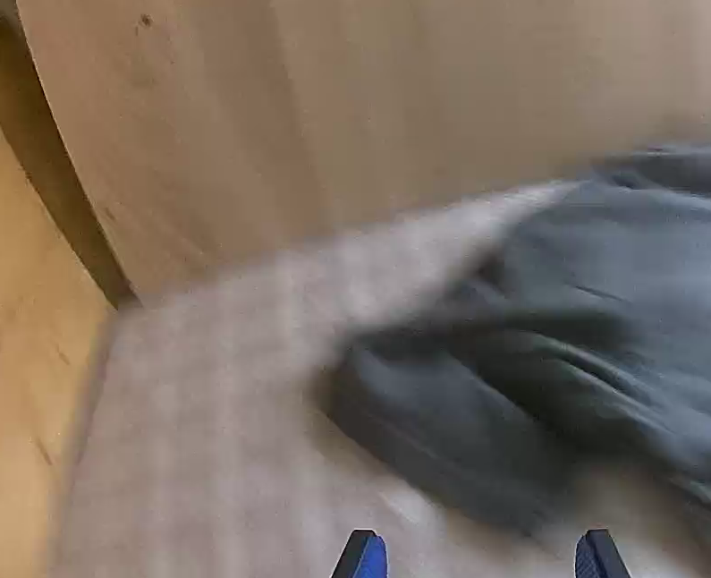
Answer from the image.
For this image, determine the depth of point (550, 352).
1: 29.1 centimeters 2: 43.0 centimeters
1
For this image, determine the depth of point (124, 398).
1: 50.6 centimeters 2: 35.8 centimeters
2
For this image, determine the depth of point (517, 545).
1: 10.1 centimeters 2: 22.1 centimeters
2
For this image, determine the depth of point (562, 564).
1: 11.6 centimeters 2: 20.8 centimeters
2
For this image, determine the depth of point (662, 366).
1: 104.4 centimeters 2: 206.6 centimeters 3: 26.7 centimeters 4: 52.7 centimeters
3
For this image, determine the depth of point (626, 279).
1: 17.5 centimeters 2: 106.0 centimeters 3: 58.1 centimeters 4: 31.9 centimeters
4
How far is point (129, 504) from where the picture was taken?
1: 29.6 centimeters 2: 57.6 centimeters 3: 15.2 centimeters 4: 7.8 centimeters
1
